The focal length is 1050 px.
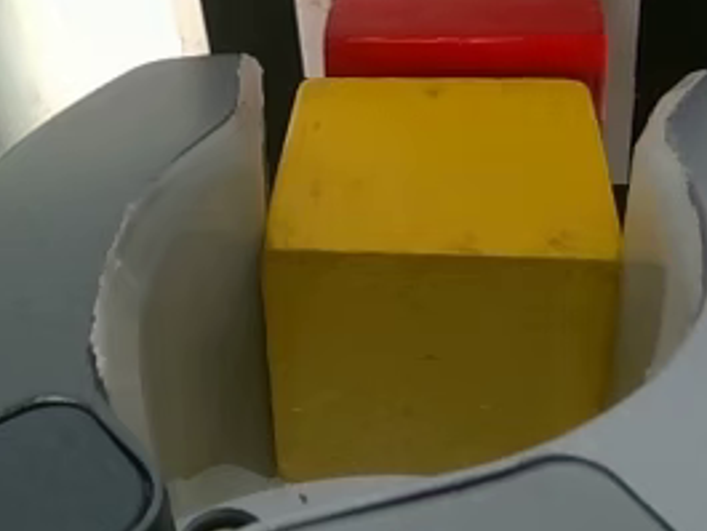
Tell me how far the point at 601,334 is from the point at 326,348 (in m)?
0.031

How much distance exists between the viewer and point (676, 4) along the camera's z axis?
185 mm

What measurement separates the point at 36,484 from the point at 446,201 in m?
0.066

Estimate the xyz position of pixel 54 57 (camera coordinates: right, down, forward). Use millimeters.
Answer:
(-60, -42, 202)

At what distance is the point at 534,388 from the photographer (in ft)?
0.404

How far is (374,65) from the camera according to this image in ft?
0.496

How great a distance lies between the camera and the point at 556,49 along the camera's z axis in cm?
14.7

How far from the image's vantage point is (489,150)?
13.0 cm

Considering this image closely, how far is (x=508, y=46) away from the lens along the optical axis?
0.483 ft

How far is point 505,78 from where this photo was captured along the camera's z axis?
0.144 meters

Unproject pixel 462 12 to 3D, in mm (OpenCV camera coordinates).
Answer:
(16, -38, 154)

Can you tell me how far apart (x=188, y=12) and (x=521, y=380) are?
10.6cm

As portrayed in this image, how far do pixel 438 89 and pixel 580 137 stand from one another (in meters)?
0.022

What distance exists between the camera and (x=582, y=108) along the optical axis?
5.37 inches

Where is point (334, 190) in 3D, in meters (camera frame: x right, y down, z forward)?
(-0.002, -0.009, 0.125)

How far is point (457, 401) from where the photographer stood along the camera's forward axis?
12.6 cm
